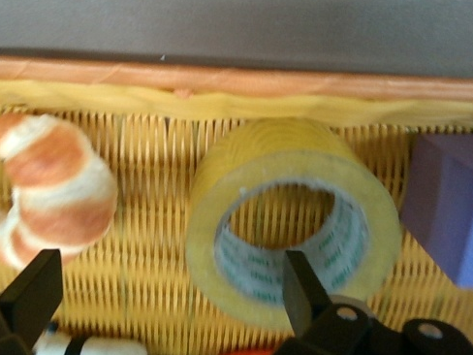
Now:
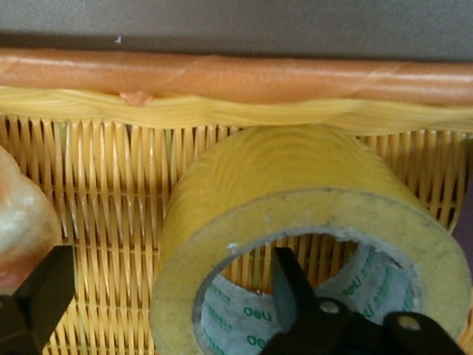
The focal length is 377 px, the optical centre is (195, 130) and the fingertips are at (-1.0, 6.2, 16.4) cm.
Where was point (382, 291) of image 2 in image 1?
[346, 236]
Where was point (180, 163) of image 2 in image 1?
[203, 146]
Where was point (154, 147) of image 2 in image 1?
[185, 135]
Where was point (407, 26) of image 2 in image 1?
[363, 51]
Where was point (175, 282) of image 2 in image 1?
[204, 216]
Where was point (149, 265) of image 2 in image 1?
[177, 224]
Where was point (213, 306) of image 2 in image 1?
[226, 248]
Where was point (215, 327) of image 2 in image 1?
[228, 261]
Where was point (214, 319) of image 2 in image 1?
[227, 256]
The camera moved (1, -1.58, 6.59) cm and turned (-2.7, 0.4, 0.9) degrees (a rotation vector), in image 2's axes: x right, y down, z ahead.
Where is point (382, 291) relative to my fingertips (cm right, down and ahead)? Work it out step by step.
Match in image 1: (346, 236)
Lens distortion: small
Without the rotation = (346, 236) rotated by (2.7, -0.4, -0.9) degrees = (343, 214)
Disparity in y = 214 - 291 = -77 px
Pixels from centre = 214 - 130 = 84 px
Depth = (focal length × move down - pixels from centre × move ahead) / disparity = (377 × (-1.58) - 84 × 6.59) / (-77) = (-595.66 - 553.56) / (-77) = -1149.22 / (-77) = 14.9 cm
Right of the camera = (x - centre x) × depth / focal length = (382 - 195) × 14.9 / 377 = 7.4 cm
Down from the camera = (y - centre y) × depth / focal length = (291 - 130) × 14.9 / 377 = 6.4 cm
From the fingertips = (right, down, depth) - fingertips = (7.4, 6.4, 14.9) - (-1.0, 6.2, 16.4) = (8.4, 0.2, -1.5) cm
Between the fingers? no
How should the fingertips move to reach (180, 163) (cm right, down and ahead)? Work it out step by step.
Match in image 1: (203, 146)
Lens distortion: small
Without the rotation = (203, 146) rotated by (2.7, -0.4, -0.9) degrees = (200, 128)
Disparity in y = 128 - 163 = -35 px
Pixels from centre = 128 - 130 = -2 px
Depth = (focal length × move down - pixels from centre × move ahead) / disparity = (377 × (-1.58) - (-2) × 6.59) / (-35) = (-595.66 - (-13.18)) / (-35) = -582.48 / (-35) = 16.6 cm
Right of the camera = (x - centre x) × depth / focal length = (180 - 195) × 16.6 / 377 = -0.7 cm
Down from the camera = (y - centre y) × depth / focal length = (163 - 130) × 16.6 / 377 = 1.5 cm
From the fingertips = (right, down, depth) - fingertips = (-0.7, 1.5, 16.6) - (-1.0, 6.2, 16.4) = (0.3, -4.7, 0.2) cm
Between the fingers? no
